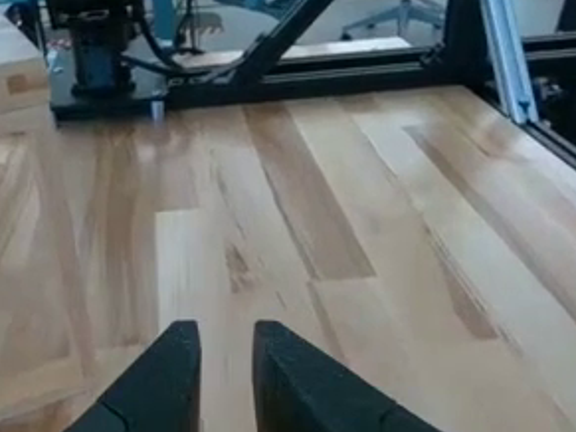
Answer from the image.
I'm trying to tell which is farther from the camera, the surface at (159,88) or the surface at (440,357).
1) the surface at (440,357)
2) the surface at (159,88)

2

Is it the surface at (64,209) or the surface at (234,357) that's closer to the camera?
1) the surface at (64,209)
2) the surface at (234,357)

1

hey which is further back, the surface at (517,310) or the surface at (72,258)
1) the surface at (517,310)
2) the surface at (72,258)

1

Distance of the surface at (489,153) from the lens?
1) 27.8 cm
2) 54.3 cm

2

Kindly provide the distance between the surface at (440,357) and the surface at (489,153).
1) 25.2 cm
2) 52.5 cm
3) 227.7 cm
4) 109.4 cm

1

